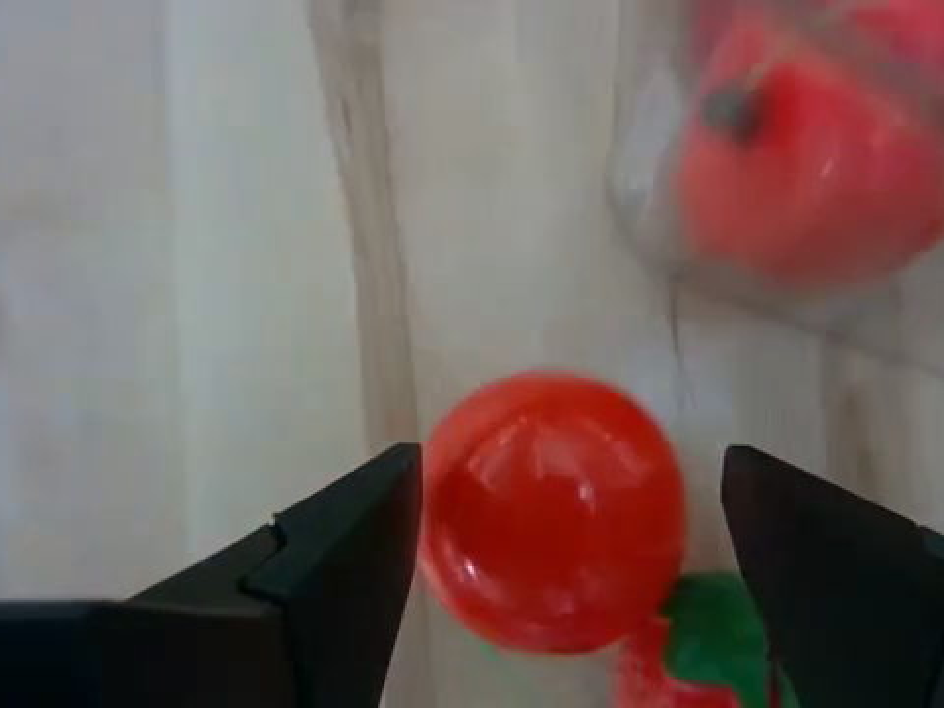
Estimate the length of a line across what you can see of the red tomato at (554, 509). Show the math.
True size ≈ 5.1 cm
Endpoints: (546, 652), (562, 373)
Size in pixels = √((562 - 546)² + (652 - 373)²) = 279 px
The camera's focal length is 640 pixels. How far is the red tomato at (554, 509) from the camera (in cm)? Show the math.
Depth = focal length × true size / size in pixels = 640 × 5.1 / 279 = 11.7 cm
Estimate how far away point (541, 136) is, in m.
0.16
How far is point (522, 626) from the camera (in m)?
0.11
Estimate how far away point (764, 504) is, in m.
0.09
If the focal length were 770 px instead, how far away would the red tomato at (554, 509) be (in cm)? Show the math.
Depth = focal length × true size / size in pixels = 770 × 5.1 / 279 = 14.1 cm
